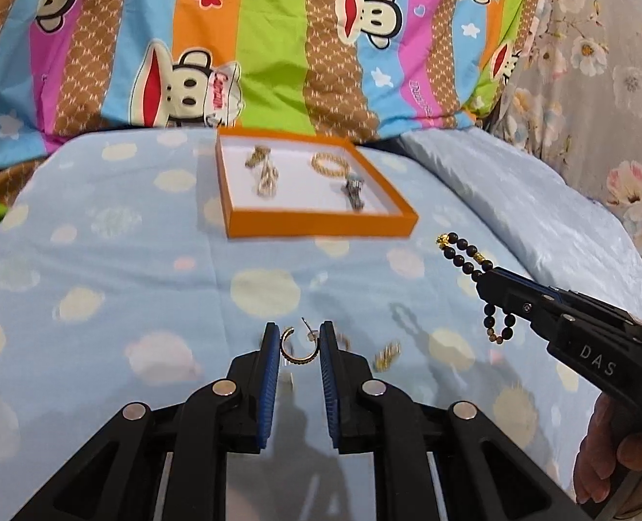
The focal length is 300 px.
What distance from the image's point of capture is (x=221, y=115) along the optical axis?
0.47 metres

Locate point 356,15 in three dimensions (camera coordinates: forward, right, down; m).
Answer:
(0.532, 0.097, -0.578)

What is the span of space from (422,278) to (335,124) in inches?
16.05

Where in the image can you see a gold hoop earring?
[298,349]

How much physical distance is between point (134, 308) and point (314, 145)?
35.2cm

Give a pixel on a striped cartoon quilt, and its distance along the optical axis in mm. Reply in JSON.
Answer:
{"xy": [250, 35], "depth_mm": 448}

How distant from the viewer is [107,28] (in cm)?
31.9

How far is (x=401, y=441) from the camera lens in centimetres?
6.1

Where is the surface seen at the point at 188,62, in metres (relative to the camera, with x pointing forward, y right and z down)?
(0.407, -0.227, -0.351)

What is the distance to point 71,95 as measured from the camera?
0.33 meters

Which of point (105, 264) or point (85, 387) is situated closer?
point (85, 387)

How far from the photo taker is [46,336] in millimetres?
135

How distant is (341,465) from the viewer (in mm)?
147

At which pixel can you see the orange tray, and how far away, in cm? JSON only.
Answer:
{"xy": [323, 224], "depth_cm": 28.0}

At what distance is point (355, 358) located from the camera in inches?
3.89

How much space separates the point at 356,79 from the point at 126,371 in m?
0.67

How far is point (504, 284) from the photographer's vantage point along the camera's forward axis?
0.15 meters

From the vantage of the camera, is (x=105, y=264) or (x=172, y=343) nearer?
(x=172, y=343)

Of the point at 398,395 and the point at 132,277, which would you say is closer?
the point at 398,395

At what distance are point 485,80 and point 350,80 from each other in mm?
668
